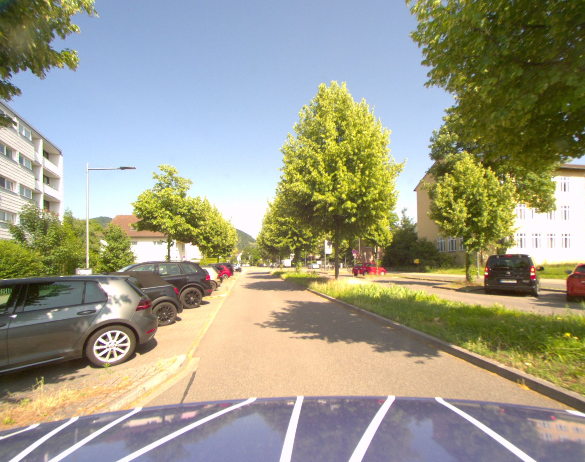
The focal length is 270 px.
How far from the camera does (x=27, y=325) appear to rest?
358 centimetres

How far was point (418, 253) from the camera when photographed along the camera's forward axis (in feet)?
108

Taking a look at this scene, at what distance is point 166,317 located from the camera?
22.0ft

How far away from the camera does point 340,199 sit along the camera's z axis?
37.6ft

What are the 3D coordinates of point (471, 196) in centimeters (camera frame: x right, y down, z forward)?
(956, -183, 1439)

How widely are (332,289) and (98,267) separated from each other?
3120 centimetres

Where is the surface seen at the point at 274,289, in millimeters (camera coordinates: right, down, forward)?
(-1059, 3513, 15810)

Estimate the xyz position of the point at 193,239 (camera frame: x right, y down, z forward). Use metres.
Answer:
(-4.47, 0.42, 12.44)

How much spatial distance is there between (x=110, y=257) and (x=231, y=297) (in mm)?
25641

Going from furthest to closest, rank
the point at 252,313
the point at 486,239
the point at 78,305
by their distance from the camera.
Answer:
the point at 486,239, the point at 252,313, the point at 78,305

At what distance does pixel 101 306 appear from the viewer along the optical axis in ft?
13.7

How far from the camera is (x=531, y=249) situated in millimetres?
31821

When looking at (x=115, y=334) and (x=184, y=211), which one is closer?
(x=115, y=334)

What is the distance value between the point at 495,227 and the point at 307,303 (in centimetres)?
1105

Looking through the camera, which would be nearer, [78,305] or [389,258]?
[78,305]

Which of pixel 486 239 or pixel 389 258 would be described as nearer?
pixel 486 239

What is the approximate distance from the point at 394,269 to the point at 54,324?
123 feet

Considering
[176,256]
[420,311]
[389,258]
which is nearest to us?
[420,311]

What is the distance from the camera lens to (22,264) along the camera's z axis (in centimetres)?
1469

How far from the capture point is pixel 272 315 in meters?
8.14

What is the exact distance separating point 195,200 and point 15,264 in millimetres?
10666

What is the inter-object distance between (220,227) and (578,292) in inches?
843

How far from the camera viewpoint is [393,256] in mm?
36539
